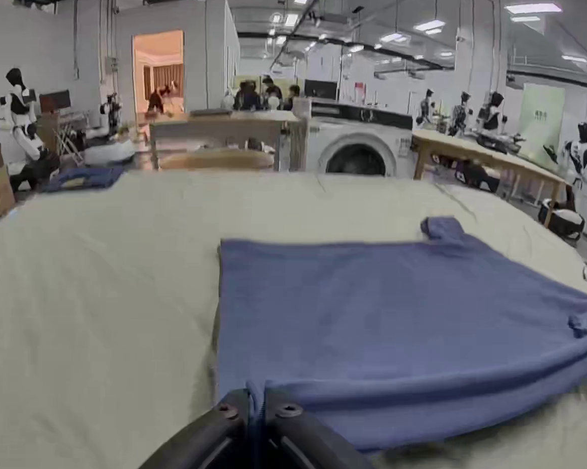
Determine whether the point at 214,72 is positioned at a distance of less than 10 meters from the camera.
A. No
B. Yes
B
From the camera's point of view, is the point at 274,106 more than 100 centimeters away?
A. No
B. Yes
B
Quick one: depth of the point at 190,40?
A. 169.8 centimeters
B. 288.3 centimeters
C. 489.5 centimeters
C
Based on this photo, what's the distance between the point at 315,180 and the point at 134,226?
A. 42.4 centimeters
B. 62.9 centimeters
B
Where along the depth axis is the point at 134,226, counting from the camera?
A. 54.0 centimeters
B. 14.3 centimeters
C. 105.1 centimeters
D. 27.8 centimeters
A
